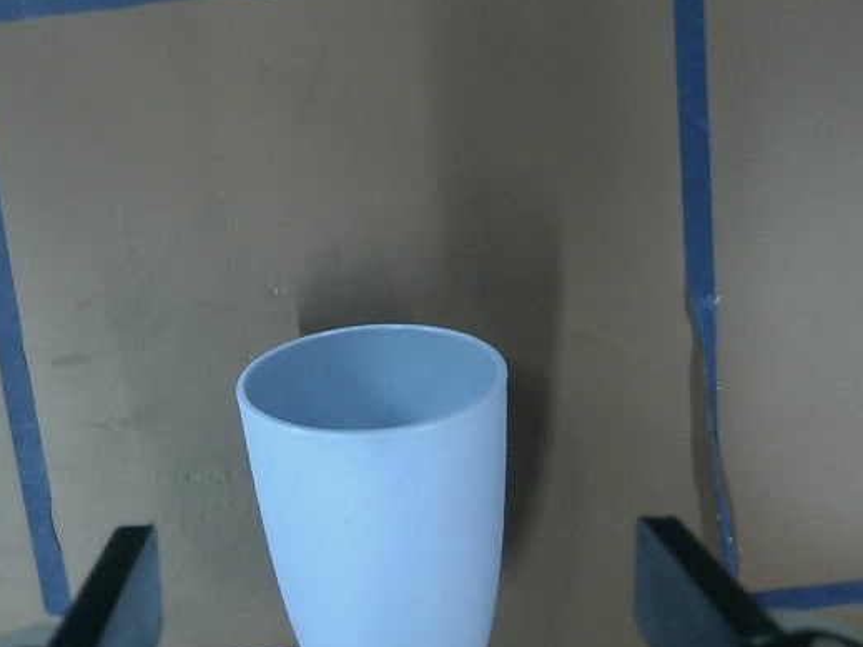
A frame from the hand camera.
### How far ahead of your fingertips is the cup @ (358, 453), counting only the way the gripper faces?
1.3 inches.

